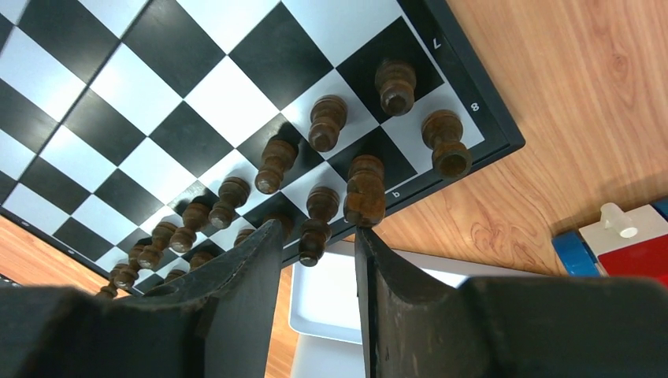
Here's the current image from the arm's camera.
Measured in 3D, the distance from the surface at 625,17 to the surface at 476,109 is 6.2 cm.
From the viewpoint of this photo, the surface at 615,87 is 14.2 cm away.
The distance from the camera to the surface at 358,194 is 14.0 cm.
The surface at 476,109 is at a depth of 13.9 cm.
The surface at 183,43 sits 13.7 cm from the camera.
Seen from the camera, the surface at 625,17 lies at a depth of 12.7 cm.
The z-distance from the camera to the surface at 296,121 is 15.2 cm.
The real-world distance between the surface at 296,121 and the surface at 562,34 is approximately 11.4 cm.
